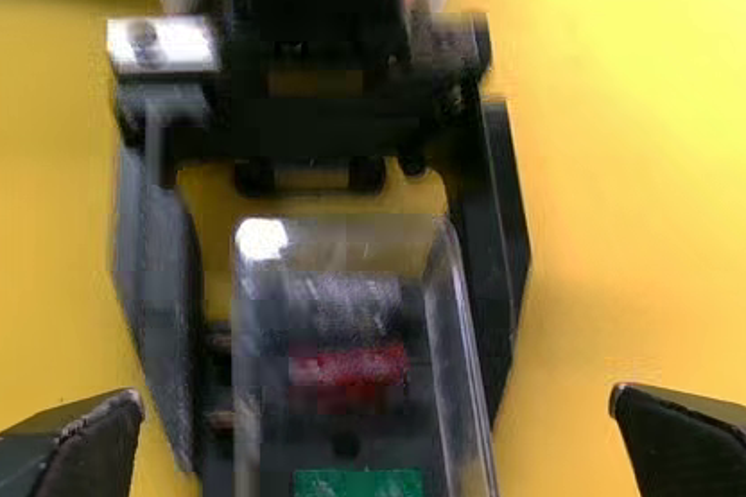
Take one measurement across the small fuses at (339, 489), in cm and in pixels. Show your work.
Actual span ≈ 2.2 cm
Edge pixels: (293, 489), (422, 489)
Span in pixels = 422 - 293 = 129 px
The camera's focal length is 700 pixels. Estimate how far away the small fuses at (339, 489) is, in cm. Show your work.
Distance from the camera = focal length × actual span / span in pixels = 700 × 2.2 / 129 = 11.9 cm
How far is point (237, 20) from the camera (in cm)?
13.0
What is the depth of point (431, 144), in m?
0.16
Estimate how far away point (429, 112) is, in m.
0.15
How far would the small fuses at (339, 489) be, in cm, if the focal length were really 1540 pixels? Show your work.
Distance from the camera = focal length × actual span / span in pixels = 1540 × 2.2 / 129 = 26.3 cm
